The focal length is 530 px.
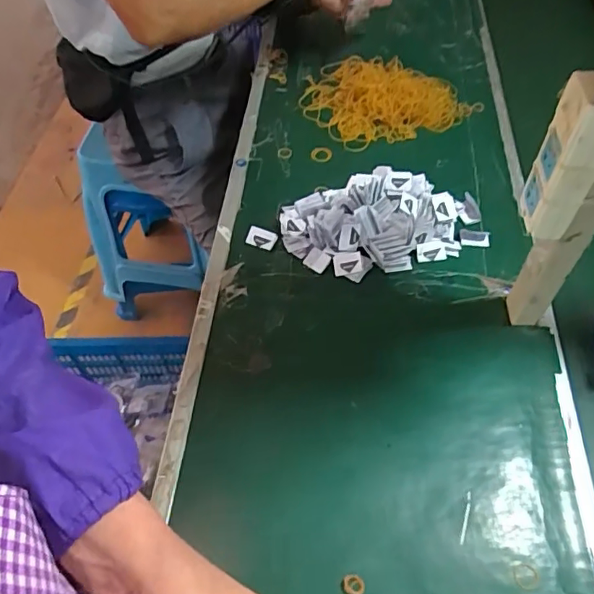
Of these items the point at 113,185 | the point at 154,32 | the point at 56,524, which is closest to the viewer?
the point at 56,524

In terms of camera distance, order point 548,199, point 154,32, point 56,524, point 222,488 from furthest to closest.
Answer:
1. point 154,32
2. point 222,488
3. point 548,199
4. point 56,524

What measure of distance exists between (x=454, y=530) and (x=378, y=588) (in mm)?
88

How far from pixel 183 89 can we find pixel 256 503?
80.1 cm

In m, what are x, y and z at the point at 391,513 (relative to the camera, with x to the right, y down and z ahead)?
(0.090, 0.207, 0.498)

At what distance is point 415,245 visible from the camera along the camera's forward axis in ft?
2.227

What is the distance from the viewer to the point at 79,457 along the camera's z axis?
301 mm

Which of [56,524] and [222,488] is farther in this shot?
[222,488]

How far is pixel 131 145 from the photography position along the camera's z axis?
1066 millimetres

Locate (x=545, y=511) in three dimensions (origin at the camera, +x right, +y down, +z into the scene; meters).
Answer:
(0.233, 0.201, 0.484)

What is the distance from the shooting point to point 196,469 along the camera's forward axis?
1.672 ft

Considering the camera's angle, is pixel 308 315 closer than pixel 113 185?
Yes

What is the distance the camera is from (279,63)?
0.985 m

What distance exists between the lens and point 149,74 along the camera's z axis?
0.983 meters

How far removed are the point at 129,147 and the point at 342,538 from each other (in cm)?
86.7

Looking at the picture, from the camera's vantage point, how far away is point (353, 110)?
34.07 inches

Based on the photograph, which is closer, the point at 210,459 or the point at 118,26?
the point at 210,459

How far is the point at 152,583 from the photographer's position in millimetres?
276

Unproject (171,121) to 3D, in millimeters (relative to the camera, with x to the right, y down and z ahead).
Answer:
(-233, -327, 1005)

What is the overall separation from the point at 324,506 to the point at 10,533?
0.324 meters

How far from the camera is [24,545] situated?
24.0 cm

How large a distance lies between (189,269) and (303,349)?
87.5cm

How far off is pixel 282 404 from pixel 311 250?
0.712ft
